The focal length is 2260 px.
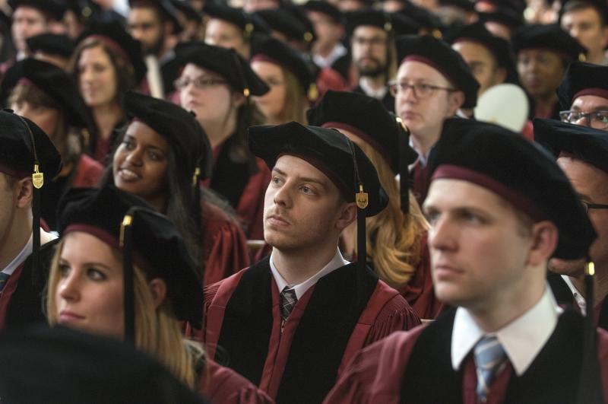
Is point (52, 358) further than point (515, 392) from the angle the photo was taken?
No

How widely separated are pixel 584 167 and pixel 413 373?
8.91 ft

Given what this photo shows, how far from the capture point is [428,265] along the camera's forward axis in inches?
435

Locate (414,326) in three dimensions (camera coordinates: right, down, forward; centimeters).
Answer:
(43, 48, 873)

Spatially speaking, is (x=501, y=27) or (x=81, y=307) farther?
(x=501, y=27)

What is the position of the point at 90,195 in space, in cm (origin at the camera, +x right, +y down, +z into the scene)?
(-69, -2, 729)

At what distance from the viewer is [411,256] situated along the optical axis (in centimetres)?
1098

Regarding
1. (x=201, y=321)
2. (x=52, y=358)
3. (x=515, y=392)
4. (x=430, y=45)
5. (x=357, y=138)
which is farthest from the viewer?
(x=430, y=45)

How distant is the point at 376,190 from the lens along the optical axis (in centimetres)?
905

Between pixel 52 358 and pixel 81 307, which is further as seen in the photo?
pixel 81 307

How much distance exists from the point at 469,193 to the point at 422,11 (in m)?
16.0

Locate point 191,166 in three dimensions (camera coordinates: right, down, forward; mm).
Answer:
(-580, -185, 11672)

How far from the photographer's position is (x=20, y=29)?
2211 cm

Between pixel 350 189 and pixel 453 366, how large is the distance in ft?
8.74

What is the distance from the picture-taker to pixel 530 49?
57.6 feet

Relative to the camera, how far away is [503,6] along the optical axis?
2334 cm

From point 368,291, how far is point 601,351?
8.23 ft

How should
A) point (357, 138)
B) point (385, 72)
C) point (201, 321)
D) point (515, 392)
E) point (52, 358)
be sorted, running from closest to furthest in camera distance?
point (52, 358) < point (515, 392) < point (201, 321) < point (357, 138) < point (385, 72)

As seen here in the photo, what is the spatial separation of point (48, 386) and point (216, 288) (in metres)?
4.62

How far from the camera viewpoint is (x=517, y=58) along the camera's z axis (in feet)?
58.5

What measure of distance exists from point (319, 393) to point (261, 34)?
36.9 ft

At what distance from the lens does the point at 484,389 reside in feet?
20.3

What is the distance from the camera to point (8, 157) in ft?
30.6
